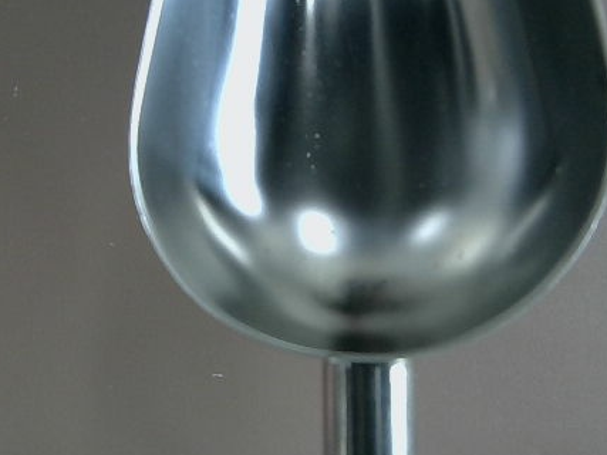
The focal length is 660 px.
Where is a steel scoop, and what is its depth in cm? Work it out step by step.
Location: (377, 137)
Opposite edges: (151, 237), (586, 237)
Size in the image = 586 - 151 = 435 px
Real size ≈ 8.5 cm
Depth = focal length · real size / size in the image = 660 · 8.5 / 435 = 12.9 cm
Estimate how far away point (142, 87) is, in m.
0.131
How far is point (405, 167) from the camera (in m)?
0.134
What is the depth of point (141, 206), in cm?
13.0
